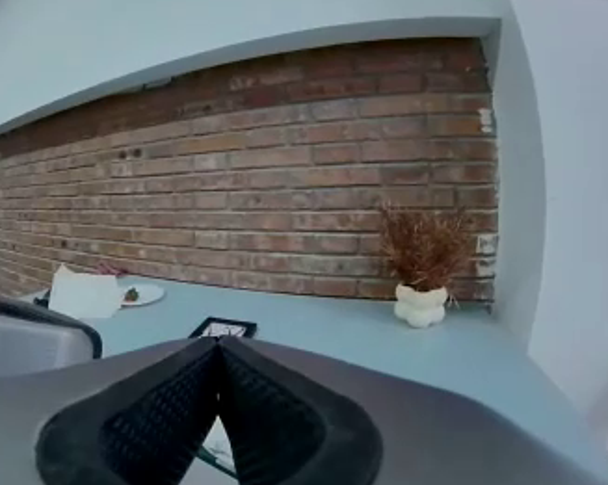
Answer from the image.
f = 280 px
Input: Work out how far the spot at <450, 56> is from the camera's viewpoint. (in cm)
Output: 64.2cm.
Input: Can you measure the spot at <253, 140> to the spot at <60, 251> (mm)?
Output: 1007mm.
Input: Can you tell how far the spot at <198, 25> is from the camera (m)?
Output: 0.571m.
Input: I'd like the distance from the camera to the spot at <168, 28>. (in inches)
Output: 22.9in.
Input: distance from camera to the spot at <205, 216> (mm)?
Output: 808mm.
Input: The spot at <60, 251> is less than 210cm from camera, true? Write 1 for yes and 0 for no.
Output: 1
